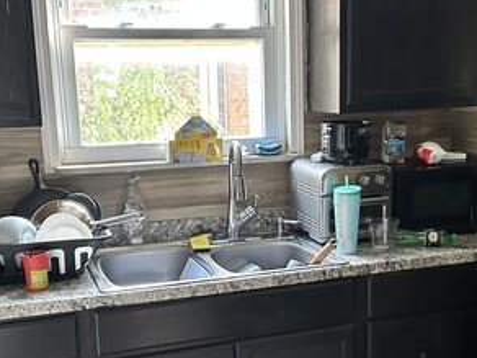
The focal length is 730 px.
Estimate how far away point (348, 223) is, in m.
2.535
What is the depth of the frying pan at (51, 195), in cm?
257.0
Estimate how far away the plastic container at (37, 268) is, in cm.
219.7
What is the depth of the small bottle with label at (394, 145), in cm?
286.1
